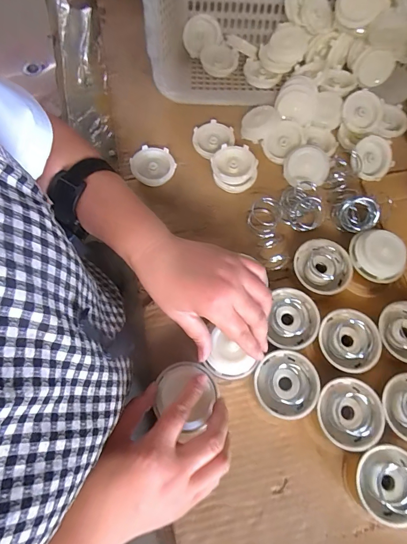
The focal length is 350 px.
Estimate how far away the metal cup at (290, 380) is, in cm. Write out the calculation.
Edges: (286, 350), (286, 420)
Real span ~ 7.5 cm
Apparent span = 420 - 350 = 70 px
Distance from the camera = focal length * real span / apparent span = 350 * 7.5 / 70 = 37.5 cm
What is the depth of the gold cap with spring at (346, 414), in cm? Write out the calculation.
Edges: (351, 377), (351, 452)
Real span ~ 7.8 cm
Apparent span = 452 - 377 = 75 px
Distance from the camera = focal length * real span / apparent span = 350 * 7.8 / 75 = 36.4 cm
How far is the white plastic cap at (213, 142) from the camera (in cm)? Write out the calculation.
Edges: (194, 149), (231, 126)
Real span ~ 6.0 cm
Apparent span = sqrt((231 - 194)**2 + (149 - 126)**2) = 44 px
Distance from the camera = focal length * real span / apparent span = 350 * 6.0 / 44 = 47.7 cm
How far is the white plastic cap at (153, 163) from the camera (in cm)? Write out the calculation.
Edges: (129, 164), (177, 164)
Real span ~ 6.3 cm
Apparent span = 177 - 129 = 48 px
Distance from the camera = focal length * real span / apparent span = 350 * 6.3 / 48 = 45.9 cm
